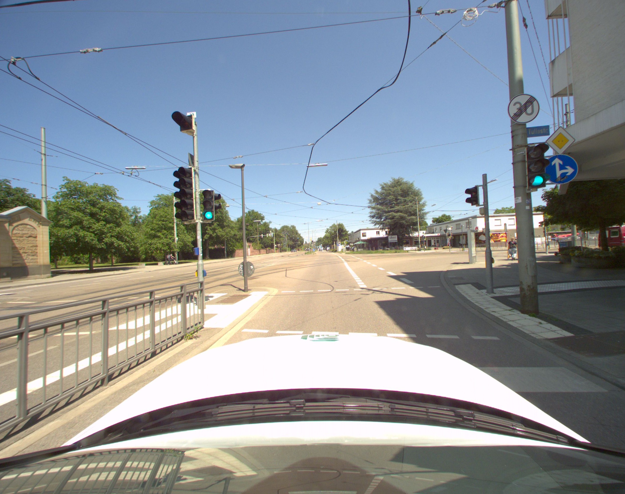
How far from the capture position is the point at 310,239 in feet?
206

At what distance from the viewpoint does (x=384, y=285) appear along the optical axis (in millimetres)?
8910

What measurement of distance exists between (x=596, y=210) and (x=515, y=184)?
967cm

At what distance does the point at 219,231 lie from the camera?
45.9 meters

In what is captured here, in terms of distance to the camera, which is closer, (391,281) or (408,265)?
(391,281)

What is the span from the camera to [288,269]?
1739cm

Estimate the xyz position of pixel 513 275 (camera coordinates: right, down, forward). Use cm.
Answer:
(784, 117, 932)

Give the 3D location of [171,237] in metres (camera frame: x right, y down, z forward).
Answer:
(-21.74, -1.19, 34.95)

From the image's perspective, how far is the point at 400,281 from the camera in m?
9.67

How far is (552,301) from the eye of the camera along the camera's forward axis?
5.37 m

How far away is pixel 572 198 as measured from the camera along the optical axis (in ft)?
34.4

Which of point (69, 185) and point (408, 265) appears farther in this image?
point (69, 185)

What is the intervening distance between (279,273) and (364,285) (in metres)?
6.97

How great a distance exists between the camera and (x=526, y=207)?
189 inches

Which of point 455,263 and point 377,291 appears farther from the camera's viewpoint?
point 455,263

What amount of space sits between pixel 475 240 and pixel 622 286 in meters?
11.4

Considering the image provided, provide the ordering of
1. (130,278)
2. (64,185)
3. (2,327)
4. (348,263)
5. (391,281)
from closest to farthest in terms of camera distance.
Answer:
(2,327), (391,281), (130,278), (348,263), (64,185)

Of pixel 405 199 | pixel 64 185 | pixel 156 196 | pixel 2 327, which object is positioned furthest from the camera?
pixel 405 199

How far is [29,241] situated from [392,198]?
186 feet

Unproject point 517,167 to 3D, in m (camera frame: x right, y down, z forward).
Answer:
(4.15, -1.60, 4.84)

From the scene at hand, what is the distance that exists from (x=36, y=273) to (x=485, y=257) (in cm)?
2867

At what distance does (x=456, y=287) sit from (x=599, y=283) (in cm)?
357

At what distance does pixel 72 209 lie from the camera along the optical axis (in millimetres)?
22305
